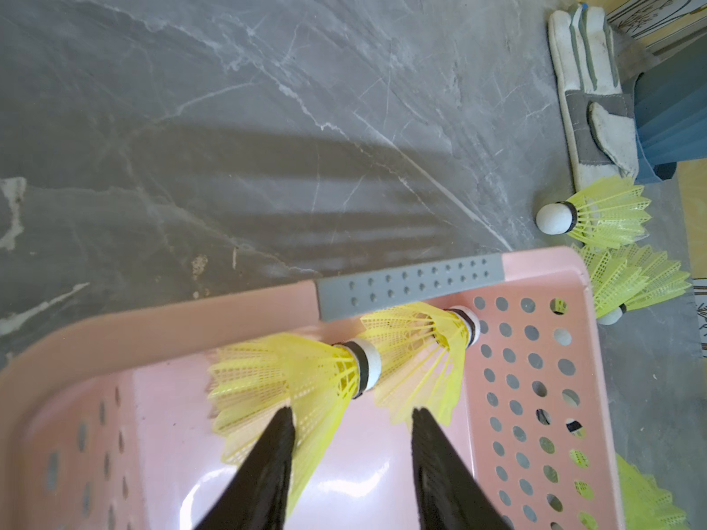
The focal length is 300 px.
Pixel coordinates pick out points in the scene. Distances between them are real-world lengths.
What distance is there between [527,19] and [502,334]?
0.987 ft

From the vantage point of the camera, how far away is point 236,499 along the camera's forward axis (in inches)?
2.43

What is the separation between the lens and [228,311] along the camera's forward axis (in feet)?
0.229

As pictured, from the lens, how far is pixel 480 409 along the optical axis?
209mm

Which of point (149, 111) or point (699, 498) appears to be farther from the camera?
point (699, 498)

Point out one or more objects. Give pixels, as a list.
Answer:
- small neon yellow-green plastic shuttlecocks [289,386]

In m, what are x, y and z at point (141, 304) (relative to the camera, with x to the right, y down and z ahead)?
(-0.092, 0.016, 0.127)

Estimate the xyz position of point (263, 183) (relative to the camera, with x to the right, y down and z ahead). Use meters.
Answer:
(-0.048, -0.041, 0.156)

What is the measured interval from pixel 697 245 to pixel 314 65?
68.7cm

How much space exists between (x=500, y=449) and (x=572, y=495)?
4.0cm

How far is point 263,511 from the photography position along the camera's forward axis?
6.8cm

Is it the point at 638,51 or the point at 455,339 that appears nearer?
the point at 455,339

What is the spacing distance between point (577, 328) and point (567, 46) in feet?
1.018

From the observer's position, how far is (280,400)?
0.485 feet

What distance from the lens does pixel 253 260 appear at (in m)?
0.150

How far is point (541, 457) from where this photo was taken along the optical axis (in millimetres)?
179

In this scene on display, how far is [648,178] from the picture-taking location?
0.381 metres

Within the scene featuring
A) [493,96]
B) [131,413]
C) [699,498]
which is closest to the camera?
[131,413]
